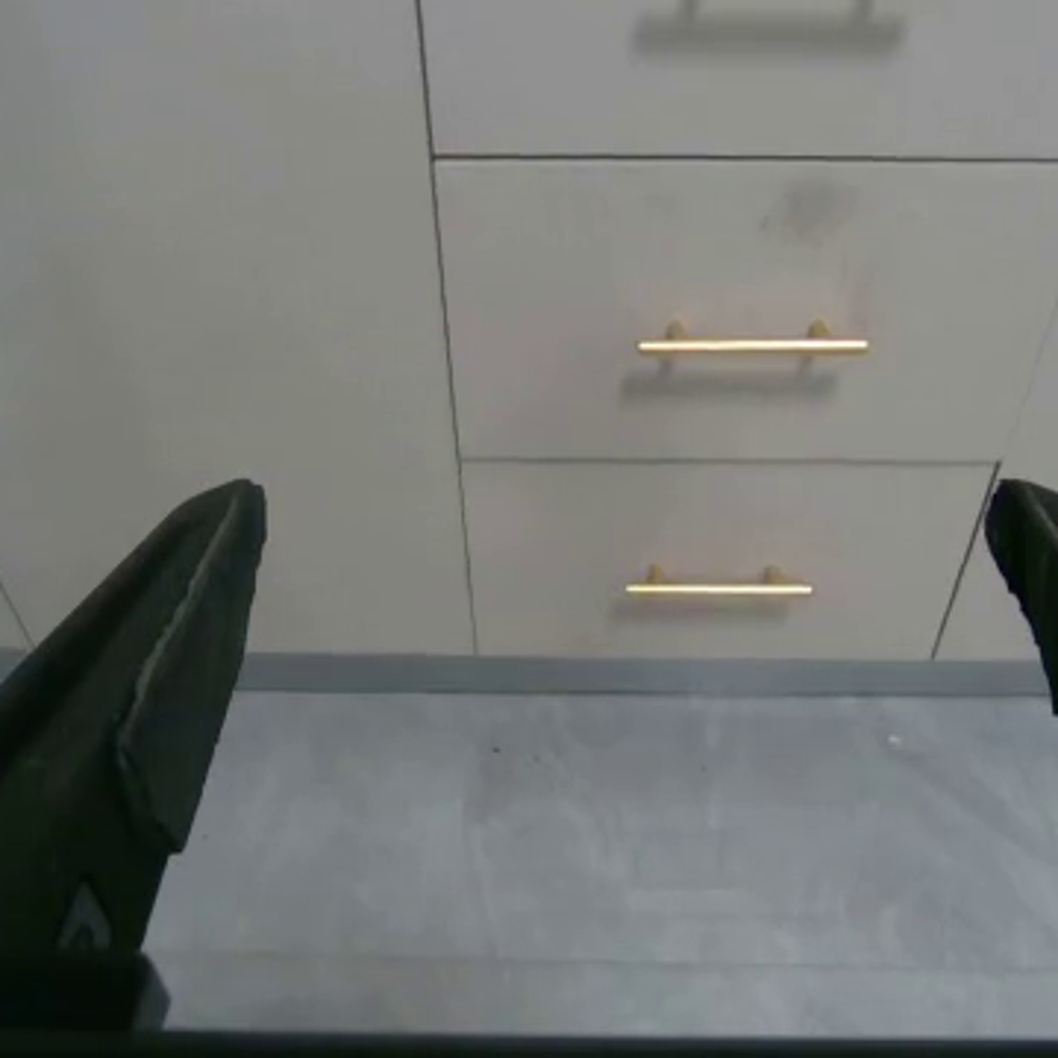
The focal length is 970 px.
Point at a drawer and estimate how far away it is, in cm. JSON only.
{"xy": [577, 524], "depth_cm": 77.8}
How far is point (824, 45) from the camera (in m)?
0.537
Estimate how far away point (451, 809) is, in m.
0.857
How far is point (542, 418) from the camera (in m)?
0.714
